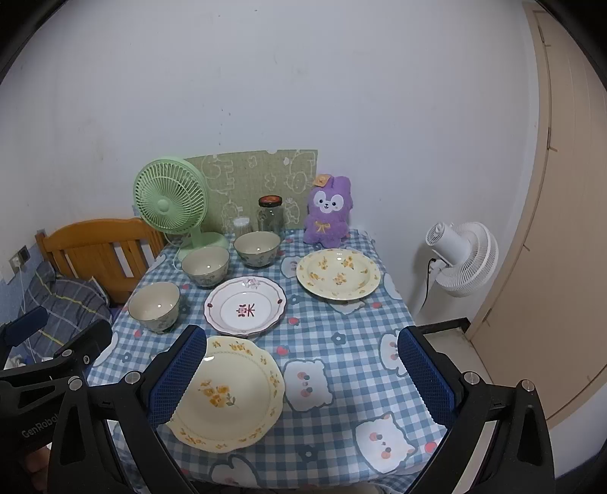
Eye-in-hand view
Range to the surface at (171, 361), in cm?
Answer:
I'd estimate 7.7 cm.
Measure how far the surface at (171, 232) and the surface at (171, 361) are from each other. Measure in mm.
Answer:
600 mm
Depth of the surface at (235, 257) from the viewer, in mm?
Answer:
Somewhere near 683 mm.
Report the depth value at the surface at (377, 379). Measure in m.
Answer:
About 0.360 m from the camera.
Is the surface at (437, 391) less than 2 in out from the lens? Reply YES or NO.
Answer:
NO
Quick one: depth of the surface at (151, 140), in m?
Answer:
Its depth is about 0.582 m.
